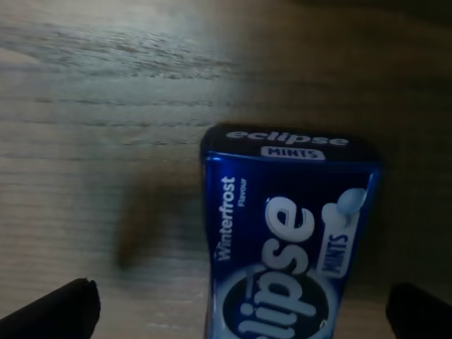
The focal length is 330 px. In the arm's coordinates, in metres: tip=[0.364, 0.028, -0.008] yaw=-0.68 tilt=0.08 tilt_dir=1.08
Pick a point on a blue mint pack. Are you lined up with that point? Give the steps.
Blue mint pack: at (284, 239)
Spot straight below the gripper: (247, 282)
Error right in the image ≈ 0.008 m
Error up in the image ≈ 0.027 m
Image right, in the arm's axes = (cos(yaw), sin(yaw)) = (cos(-0.68), sin(-0.68)) = (0.778, -0.629)
Image up, in the arm's axes = (-sin(yaw), cos(yaw)) = (0.629, 0.778)
Move = error right × image right + error up × image up = 0.008 × (0.778, -0.629) + 0.027 × (0.629, 0.778) = (0.023, 0.016) m
New position = tip + move = (0.364, 0.028) + (0.023, 0.016) = (0.387, 0.044) m
Length of the move = √(0.023² + 0.016²) = 0.028 m
Lined up (within 0.02 m)? 0.028 ≥ 0.02, so no
